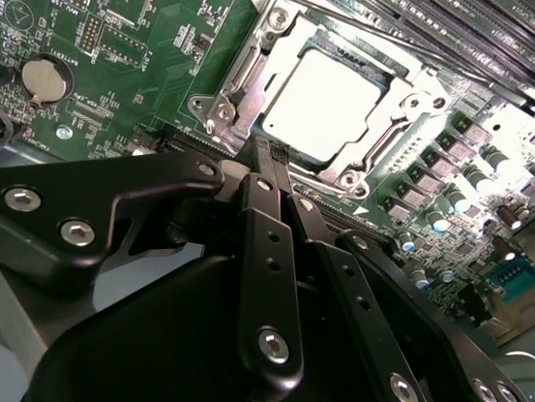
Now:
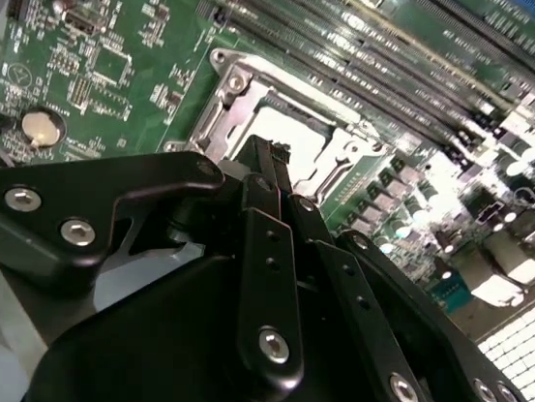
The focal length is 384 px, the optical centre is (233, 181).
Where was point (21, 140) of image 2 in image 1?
[21, 97]
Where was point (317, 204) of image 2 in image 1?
[363, 175]
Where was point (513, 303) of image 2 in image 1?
out of view
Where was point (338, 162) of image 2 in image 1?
[392, 120]
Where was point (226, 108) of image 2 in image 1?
[265, 53]
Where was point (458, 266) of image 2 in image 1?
[521, 247]
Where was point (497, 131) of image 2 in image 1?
out of view
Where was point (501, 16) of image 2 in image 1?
out of view
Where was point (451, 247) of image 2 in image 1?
[518, 223]
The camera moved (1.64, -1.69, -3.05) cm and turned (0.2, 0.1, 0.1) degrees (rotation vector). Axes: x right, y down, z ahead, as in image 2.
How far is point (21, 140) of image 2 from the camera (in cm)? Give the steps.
Match in image 1: (21, 97)
Lens distortion: small
Without the rotation = (21, 97) rotated by (-0.2, -0.1, -0.1) degrees = (20, 99)
Shift in y = 99 − 140 = -41 px
Pixels from centre = 99 − 181 = -82 px
Depth = (focal length × move down − pixels from centre × move ahead) ÷ shift = (384 × (-1.69) − (-82) × (-3.05)) ÷ (-41) = (-648.96 − 250.1) ÷ (-41) = -899.06 ÷ (-41) = 21.9 cm
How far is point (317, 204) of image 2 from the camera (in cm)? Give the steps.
Match in image 1: (363, 175)
Lens distortion: small
Without the rotation = (363, 175) rotated by (-0.2, -0.1, -0.1) degrees = (362, 176)
Shift in x = 362 − 317 = 45 px
Pixels from centre = 362 − 233 = 129 px
Depth = (focal length × move right − pixels from centre × move ahead) ÷ shift = (384 × 1.64 − 129 × (-3.05)) ÷ 45 = (629.76 − (-393.45)) ÷ 45 = 1023.21 ÷ 45 = 22.7 cm
